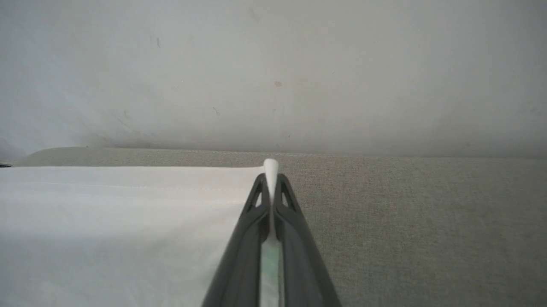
In the actual world, the spot at (380, 112) is how far from the spot at (438, 28) (millimeters)? Digits only. Answer: 113
How much distance lies between the spot at (167, 14) and the spot at (398, 212), point to point (millimeters)? Digits only. Answer: 327
Locate a pale wall with one point. Answer: (273, 64)
